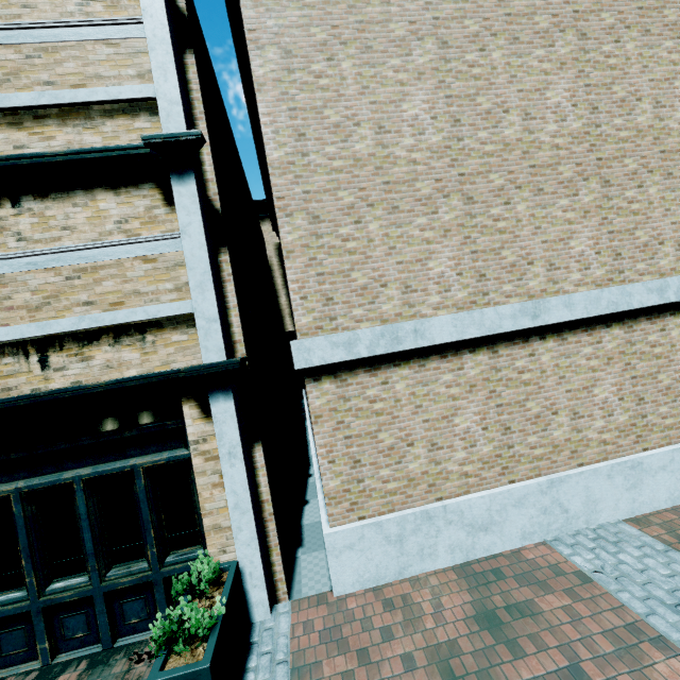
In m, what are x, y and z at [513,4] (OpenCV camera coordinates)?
(2.63, -5.08, 5.15)

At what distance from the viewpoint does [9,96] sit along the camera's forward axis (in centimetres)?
414

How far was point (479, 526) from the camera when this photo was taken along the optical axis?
16.1ft

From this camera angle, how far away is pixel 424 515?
4789 millimetres

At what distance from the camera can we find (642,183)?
5410 millimetres

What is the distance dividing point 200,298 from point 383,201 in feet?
9.34

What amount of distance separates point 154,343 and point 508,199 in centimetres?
543

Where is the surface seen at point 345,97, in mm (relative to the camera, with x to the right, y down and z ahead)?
(83, -3431, 4805)

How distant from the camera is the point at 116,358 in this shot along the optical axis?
4348 millimetres

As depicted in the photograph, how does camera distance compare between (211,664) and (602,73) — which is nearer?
(211,664)

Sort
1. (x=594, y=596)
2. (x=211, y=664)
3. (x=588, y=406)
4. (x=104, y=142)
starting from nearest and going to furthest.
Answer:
(x=211, y=664) → (x=594, y=596) → (x=104, y=142) → (x=588, y=406)

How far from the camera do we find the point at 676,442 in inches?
214

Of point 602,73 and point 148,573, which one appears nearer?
point 148,573

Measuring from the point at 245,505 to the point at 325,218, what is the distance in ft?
13.1

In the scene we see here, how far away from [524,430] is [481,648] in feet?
9.00

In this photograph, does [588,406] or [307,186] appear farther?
[588,406]

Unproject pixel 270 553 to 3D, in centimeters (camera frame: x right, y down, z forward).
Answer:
(-99, 304, 486)

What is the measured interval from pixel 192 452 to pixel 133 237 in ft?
9.42

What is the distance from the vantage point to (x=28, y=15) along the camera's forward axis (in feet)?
14.0

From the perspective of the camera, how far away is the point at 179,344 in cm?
445

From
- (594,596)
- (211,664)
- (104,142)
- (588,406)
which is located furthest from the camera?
(588,406)

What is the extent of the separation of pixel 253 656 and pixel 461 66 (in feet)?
27.1

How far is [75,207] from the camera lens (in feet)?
14.1
